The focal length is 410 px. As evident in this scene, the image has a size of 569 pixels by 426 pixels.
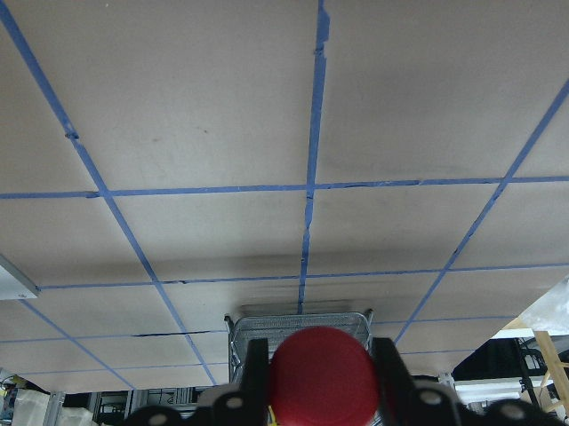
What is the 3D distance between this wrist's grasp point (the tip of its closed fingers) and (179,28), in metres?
0.28

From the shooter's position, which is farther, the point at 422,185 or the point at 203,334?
the point at 203,334

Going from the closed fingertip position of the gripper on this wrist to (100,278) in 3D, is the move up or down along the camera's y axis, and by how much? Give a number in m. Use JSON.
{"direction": "down", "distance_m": 0.043}

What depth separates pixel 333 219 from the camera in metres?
0.55

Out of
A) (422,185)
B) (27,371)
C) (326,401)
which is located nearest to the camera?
(326,401)

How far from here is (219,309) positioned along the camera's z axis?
0.77 m

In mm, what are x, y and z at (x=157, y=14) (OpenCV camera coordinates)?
(-97, -151, 311)

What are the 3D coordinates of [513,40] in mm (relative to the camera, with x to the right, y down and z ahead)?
(190, -147, 345)

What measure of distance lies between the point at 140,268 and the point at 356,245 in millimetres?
328

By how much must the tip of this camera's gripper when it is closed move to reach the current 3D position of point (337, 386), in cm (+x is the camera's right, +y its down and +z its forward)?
(0.4, -0.1, -2.5)

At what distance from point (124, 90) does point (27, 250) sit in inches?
13.38

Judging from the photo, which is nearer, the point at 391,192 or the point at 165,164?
the point at 165,164

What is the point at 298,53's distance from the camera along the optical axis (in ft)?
1.13

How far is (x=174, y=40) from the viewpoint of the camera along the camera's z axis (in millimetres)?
328

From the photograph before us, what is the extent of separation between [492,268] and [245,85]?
0.54 m

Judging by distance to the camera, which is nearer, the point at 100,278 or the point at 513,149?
the point at 513,149

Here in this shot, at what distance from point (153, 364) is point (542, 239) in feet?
2.95

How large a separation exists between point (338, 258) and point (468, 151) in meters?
0.26

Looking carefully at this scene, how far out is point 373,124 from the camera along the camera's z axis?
41.4cm

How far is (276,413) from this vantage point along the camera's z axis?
132mm

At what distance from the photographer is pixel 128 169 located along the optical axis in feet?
1.47

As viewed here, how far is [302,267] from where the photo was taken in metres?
0.66

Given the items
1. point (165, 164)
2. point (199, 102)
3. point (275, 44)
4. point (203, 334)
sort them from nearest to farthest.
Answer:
1. point (275, 44)
2. point (199, 102)
3. point (165, 164)
4. point (203, 334)

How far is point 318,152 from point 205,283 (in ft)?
1.14

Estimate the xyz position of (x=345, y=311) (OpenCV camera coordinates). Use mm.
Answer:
(116, 191, 817)

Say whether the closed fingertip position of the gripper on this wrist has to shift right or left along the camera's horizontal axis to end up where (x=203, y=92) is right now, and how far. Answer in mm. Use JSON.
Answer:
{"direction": "left", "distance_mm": 88}

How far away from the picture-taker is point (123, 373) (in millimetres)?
1083
